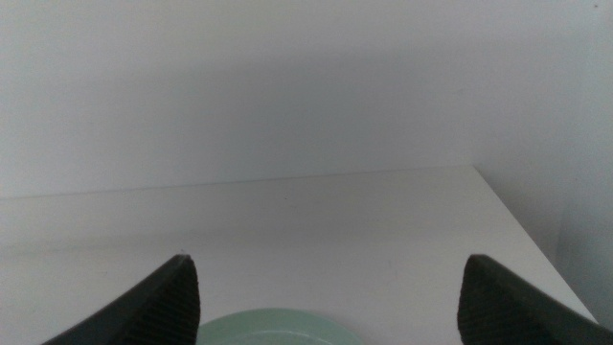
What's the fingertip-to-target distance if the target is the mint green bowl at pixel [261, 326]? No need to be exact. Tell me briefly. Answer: 26 centimeters away.
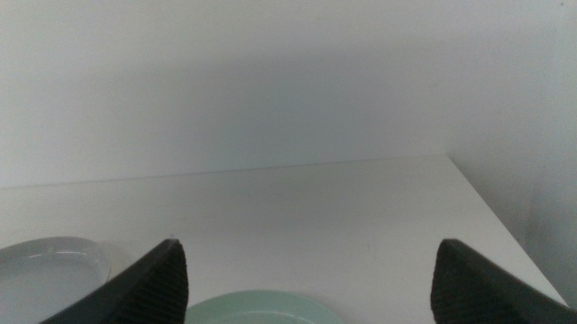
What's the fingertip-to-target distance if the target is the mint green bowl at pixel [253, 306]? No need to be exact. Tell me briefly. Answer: 26 centimeters away.
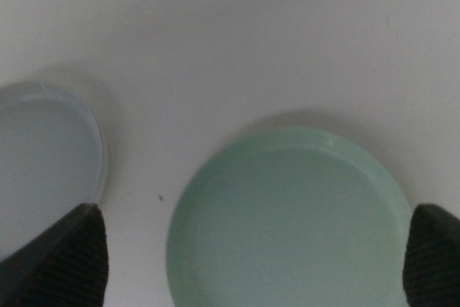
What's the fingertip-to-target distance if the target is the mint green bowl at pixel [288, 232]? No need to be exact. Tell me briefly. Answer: 27 centimeters away.
